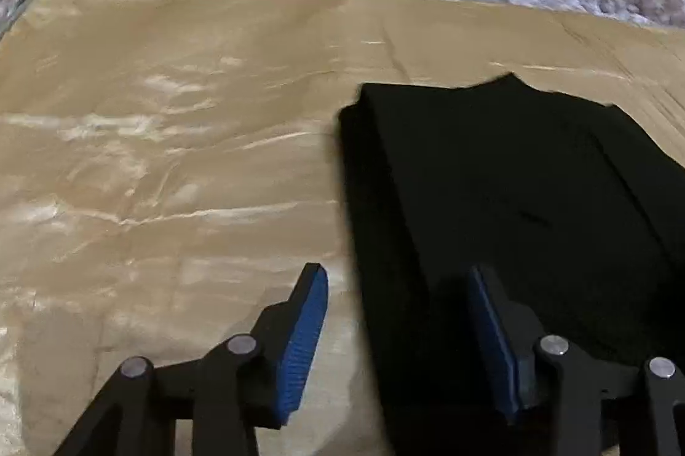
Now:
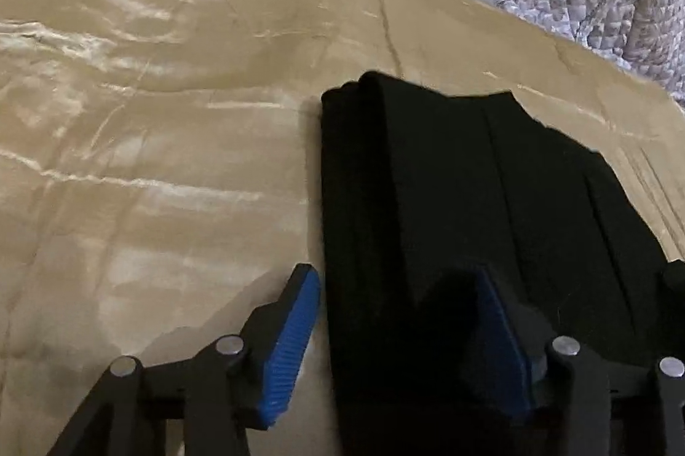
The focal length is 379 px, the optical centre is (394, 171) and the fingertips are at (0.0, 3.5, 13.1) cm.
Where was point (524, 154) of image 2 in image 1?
[529, 126]
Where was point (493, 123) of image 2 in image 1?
[490, 104]
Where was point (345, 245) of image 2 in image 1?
[369, 231]
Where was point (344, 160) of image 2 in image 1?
[358, 162]
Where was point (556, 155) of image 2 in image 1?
[559, 117]
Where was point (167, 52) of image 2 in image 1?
[206, 115]
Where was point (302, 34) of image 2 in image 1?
[314, 74]
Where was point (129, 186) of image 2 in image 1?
[190, 217]
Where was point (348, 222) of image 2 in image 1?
[366, 209]
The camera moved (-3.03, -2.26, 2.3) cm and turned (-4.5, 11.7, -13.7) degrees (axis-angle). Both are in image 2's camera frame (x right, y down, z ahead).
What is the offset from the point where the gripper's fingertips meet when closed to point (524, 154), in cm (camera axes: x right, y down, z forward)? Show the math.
Match in image 1: (529, 126)
Lens distortion: small
With the camera's turn undone = (529, 126) rotated by (4.5, -11.7, 13.7) degrees = (458, 122)
Disparity in x = 458 - 524 = -66 px
Pixels from centre = 458 - 394 = 64 px
Depth = (focal length * move right - pixels from centre * move ahead) / disparity = (379 * (-3.03) - 64 * 2.3) / (-66) = (-1148.37 - 147.2) / (-66) = -1295.57 / (-66) = 19.6 cm
Right of the camera ≈ 7.0 cm
Down from the camera ≈ -0.9 cm
From the fingertips = (right, down, depth) - fingertips = (7.0, -0.9, 19.6) - (0.0, 3.5, 13.1) = (7.0, -4.4, 6.5) cm
Would closing now pinch that exact spot? no
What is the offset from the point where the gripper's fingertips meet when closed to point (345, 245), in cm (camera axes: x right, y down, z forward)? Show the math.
Match in image 1: (369, 231)
Lens distortion: small
With the camera's turn undone = (369, 231) rotated by (4.5, -11.7, 13.7) degrees = (280, 185)
Disparity in x = 280 - 345 = -65 px
Pixels from centre = 280 - 394 = -114 px
Depth = (focal length * move right - pixels from centre * move ahead) / disparity = (379 * (-3.03) - (-114) * 2.3) / (-65) = (-1148.37 - (-262.2)) / (-65) = -886.17 / (-65) = 13.6 cm
Right of the camera = (x - centre x) * depth / focal length = (345 - 394) * 13.6 / 379 = -1.8 cm
Down from the camera = (y - centre y) * depth / focal length = (245 - 171) * 13.6 / 379 = 2.7 cm
From the fingertips = (right, down, depth) - fingertips = (-1.8, 2.7, 13.6) - (0.0, 3.5, 13.1) = (-1.8, -0.8, 0.5) cm
Would closing now pinch that exact spot? maybe
